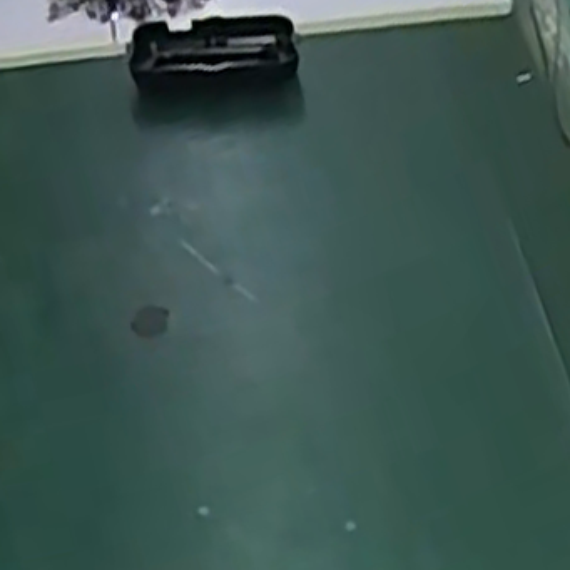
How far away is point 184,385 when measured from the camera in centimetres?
61.3

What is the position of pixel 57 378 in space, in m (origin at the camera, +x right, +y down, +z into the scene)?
(-0.127, 0.052, 0.615)

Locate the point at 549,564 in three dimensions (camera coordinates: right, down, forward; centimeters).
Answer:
(12.5, 13.2, 51.2)

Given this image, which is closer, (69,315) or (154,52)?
(69,315)

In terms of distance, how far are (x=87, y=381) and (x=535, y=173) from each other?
33.2 centimetres

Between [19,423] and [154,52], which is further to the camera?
[154,52]

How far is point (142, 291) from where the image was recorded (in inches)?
25.38

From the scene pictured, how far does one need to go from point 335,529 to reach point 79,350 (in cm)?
18.7

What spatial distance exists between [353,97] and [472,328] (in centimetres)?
20.5

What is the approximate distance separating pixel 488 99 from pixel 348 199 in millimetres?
163

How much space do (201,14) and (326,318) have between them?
30.8cm

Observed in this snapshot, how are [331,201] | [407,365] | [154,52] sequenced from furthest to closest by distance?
[154,52]
[331,201]
[407,365]

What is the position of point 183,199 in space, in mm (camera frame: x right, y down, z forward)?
(-64, -53, 701)

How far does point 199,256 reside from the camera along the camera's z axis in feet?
2.190

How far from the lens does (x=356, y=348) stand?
60.8 cm

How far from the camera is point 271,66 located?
30.11 inches

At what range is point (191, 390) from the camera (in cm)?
61.0

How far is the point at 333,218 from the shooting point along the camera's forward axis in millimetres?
658

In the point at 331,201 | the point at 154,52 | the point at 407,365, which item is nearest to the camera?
the point at 407,365

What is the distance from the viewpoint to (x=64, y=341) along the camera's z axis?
0.626 meters

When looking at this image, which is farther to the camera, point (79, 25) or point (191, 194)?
point (79, 25)

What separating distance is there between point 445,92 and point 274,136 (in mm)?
121

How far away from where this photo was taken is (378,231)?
2.093 feet
